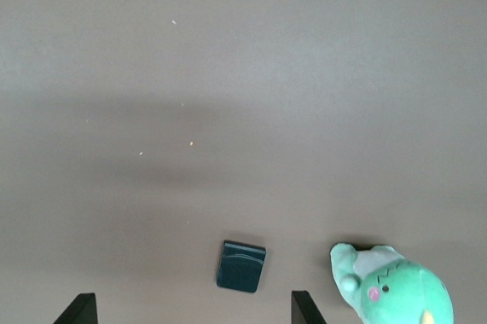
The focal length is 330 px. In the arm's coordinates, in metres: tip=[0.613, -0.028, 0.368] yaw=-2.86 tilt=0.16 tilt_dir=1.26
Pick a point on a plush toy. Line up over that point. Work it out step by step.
Plush toy: at (397, 300)
Spot straight below the gripper: (226, 158)
Error right in the picture ~ 0.209 m
Error up in the picture ~ -0.141 m
Picture right, in the arm's axes = (cos(yaw), sin(yaw)) = (cos(-2.86), sin(-2.86)) = (-0.961, -0.278)
Picture up, in the arm's axes = (-sin(yaw), cos(yaw)) = (0.278, -0.961)
Move = error right * picture right + error up * picture up = 0.209 * (-0.961, -0.278) + (-0.141) * (0.278, -0.961) = (-0.240, 0.077) m
New position = tip + move = (0.613, -0.028) + (-0.240, 0.077) = (0.373, 0.049) m
Length of the move = sqrt((-0.240)**2 + 0.077**2) = 0.252 m
Lined up to begin with (within 0.02 m)? 0.252 >= 0.02, so no
